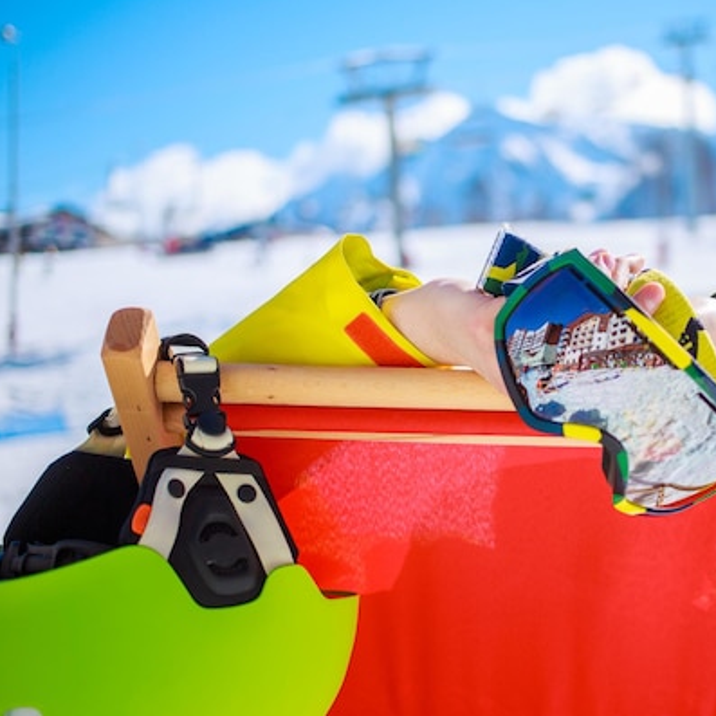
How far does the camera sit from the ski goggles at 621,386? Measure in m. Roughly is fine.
0.80 m
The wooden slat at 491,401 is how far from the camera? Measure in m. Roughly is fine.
0.85 m
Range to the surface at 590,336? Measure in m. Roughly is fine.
0.80 m
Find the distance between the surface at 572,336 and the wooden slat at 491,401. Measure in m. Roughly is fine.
0.08 m
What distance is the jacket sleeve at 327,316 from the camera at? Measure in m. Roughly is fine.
0.87 m
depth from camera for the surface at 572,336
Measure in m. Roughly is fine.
0.80 m
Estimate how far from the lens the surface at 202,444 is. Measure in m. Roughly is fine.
0.83 m
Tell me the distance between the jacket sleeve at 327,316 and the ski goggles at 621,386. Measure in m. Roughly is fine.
0.21 m
